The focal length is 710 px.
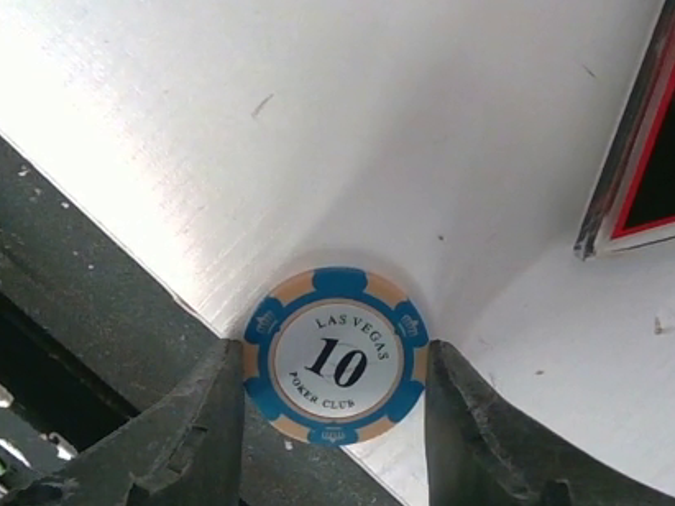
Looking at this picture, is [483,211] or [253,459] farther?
[253,459]

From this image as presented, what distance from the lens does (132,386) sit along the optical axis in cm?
15.9

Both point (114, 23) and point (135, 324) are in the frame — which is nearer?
point (114, 23)

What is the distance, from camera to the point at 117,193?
14.0 cm

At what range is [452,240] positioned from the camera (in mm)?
145

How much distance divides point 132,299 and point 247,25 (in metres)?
0.063

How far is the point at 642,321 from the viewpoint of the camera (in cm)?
15.1

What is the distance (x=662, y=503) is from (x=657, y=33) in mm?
96

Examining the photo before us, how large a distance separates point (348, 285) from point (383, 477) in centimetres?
4.7

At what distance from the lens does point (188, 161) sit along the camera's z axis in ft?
0.457

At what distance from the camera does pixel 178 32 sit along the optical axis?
0.133 metres

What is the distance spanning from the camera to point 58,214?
156 mm

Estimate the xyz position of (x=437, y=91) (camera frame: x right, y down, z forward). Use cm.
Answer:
(1.9, -3.1, 13.7)

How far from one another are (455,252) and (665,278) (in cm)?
4.6

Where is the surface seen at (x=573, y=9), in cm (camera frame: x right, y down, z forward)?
(4.5, -4.6, 13.4)

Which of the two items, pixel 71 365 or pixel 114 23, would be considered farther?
pixel 71 365

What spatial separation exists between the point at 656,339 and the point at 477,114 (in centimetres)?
6.4

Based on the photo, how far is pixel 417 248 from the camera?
14.5 centimetres

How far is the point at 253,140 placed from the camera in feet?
0.455

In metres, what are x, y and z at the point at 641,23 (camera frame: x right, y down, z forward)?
(0.058, -0.043, 0.134)

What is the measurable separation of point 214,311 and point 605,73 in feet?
0.298
